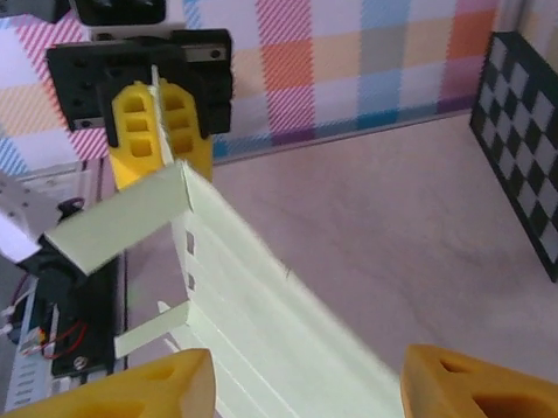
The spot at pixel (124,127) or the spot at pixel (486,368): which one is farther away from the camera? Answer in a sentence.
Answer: The spot at pixel (124,127) is farther.
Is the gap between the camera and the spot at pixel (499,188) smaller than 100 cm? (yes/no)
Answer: Yes.
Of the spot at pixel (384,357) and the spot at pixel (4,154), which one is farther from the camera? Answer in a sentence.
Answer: It's the spot at pixel (4,154).
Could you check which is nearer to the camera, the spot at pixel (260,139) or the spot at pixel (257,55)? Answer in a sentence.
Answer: The spot at pixel (257,55) is closer to the camera.
